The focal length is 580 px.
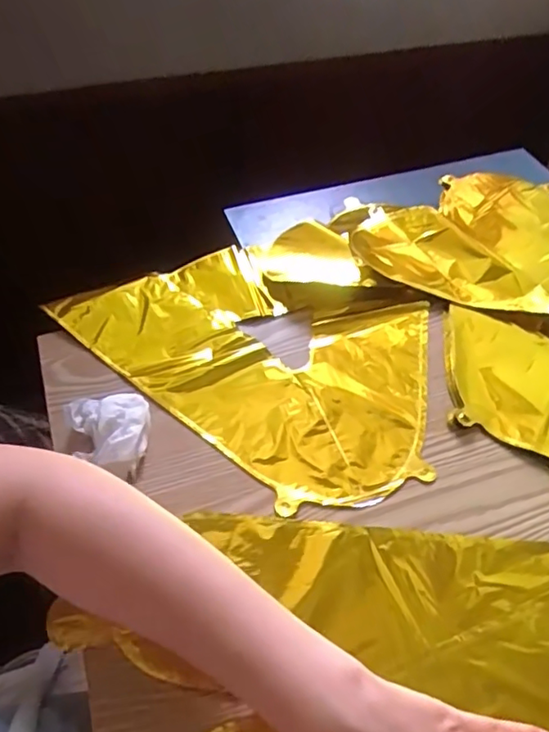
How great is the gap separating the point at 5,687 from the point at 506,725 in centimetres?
47.6

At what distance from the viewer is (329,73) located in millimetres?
859

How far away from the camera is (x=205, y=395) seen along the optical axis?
471 millimetres

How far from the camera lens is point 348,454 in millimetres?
441

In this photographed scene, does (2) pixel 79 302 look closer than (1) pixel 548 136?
Yes

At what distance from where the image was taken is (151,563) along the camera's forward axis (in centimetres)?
29.8

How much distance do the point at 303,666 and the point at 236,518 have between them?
0.13 meters

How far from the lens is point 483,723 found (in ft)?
1.05

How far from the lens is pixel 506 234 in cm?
61.6

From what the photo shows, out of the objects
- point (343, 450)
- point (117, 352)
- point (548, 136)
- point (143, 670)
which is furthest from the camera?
point (548, 136)

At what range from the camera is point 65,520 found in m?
0.30

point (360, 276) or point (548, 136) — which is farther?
point (548, 136)

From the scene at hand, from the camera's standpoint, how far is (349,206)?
0.69 m

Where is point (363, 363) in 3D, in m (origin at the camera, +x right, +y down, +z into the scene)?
(0.078, -0.003, 0.506)

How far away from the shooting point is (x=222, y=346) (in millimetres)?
505

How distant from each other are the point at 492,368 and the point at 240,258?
0.852 ft

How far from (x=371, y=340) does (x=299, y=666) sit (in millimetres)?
298

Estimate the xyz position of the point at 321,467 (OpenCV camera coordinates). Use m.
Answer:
(0.035, 0.076, 0.433)

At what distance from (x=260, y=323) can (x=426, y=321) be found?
0.501 feet

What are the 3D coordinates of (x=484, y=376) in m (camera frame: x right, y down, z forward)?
(0.175, 0.008, 0.483)

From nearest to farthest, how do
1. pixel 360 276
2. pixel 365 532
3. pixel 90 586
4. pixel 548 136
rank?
pixel 90 586
pixel 365 532
pixel 360 276
pixel 548 136

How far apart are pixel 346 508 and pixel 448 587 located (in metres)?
0.08

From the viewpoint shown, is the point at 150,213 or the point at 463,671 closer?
the point at 463,671
